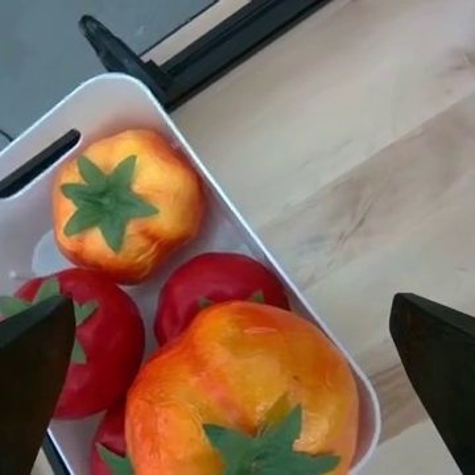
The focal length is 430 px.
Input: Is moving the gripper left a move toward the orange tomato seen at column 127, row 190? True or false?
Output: true
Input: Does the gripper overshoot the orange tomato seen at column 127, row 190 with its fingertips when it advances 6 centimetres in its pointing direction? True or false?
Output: false
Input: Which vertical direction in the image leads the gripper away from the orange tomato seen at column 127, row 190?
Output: down
